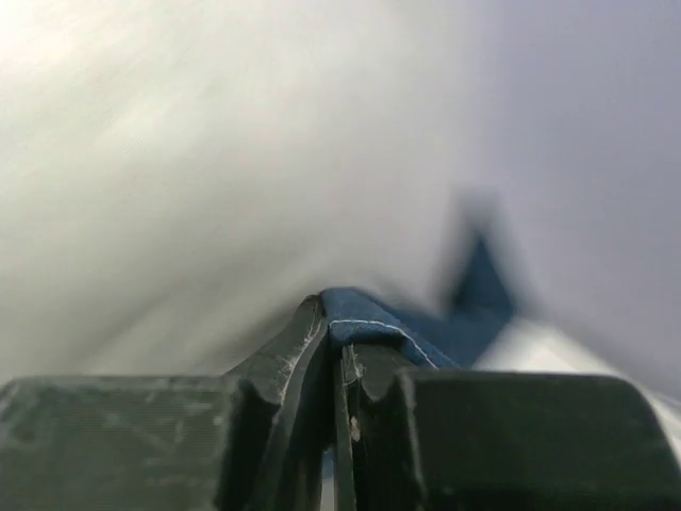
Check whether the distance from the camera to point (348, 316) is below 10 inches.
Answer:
yes
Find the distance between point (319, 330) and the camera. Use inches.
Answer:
4.1
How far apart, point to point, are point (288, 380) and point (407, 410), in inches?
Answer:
1.8
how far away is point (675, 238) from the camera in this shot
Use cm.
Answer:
40.8
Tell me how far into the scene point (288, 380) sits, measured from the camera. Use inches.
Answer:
3.0
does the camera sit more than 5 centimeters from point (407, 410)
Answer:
no
